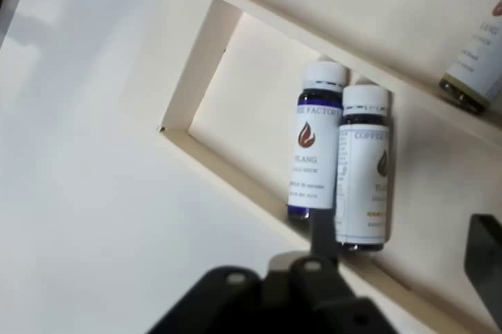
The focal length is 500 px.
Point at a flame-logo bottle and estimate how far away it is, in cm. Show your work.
Pixel: (320, 109)
Endpoints: (307, 222), (324, 62)
Span in the image = sqrt((324 - 307)**2 + (222 - 62)**2) = 161 px
True span ~ 8.3 cm
Distance = focal length * true span / span in the image = 500 * 8.3 / 161 = 25.8 cm
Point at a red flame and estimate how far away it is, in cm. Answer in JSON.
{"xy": [305, 136], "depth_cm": 25.8}
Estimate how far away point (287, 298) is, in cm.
11.9
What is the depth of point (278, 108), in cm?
27.5
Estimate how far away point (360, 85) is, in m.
0.243
